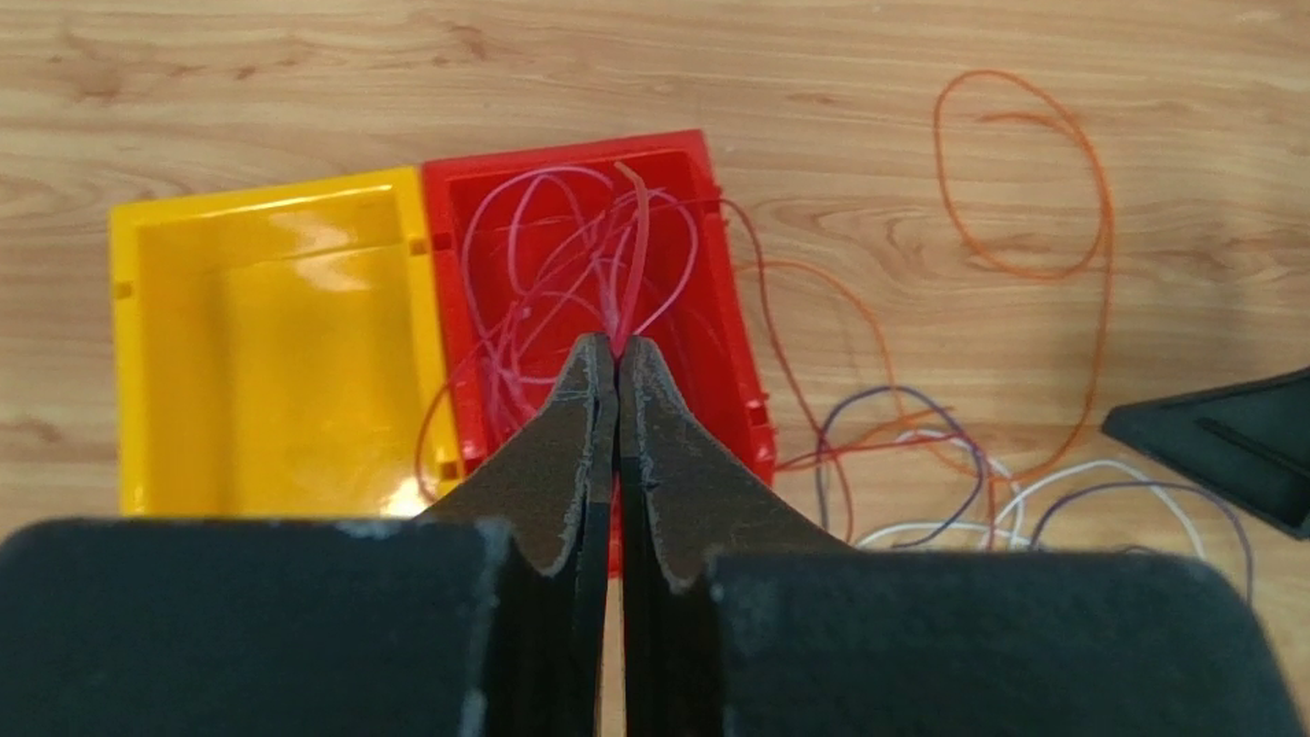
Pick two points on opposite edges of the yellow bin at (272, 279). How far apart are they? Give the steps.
Physical span ≈ 11.9 cm
Edges: (116, 353), (441, 339)
Span in pixels = √((441 - 116)² + (353 - 339)²) = 325 px
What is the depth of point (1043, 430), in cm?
44.6
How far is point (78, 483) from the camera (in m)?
0.389
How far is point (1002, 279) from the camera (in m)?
0.465
